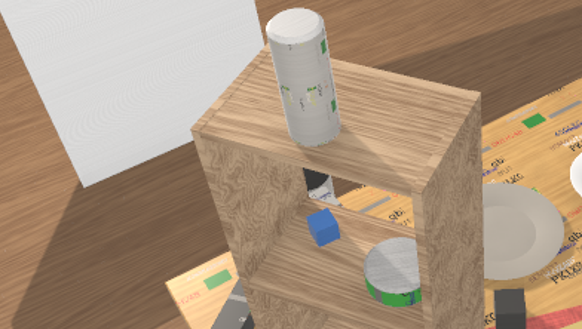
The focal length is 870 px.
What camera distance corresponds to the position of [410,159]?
84.1 cm

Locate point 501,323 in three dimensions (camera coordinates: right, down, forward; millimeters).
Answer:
(308, 237, 1267)

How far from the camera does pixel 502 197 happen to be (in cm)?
146.0

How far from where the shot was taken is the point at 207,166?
0.957 meters

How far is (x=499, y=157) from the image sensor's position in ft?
5.059

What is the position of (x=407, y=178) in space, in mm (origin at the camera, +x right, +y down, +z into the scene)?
(110, 13, 823)

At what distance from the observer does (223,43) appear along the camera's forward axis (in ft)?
8.512

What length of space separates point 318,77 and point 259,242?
13.11 inches

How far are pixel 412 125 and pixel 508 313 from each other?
0.493 m

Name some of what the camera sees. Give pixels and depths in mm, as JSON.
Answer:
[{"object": "plate", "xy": [518, 230], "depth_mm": 1410}]

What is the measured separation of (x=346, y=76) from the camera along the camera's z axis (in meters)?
0.948

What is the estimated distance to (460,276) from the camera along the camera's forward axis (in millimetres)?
1004

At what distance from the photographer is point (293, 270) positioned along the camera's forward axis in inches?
43.08
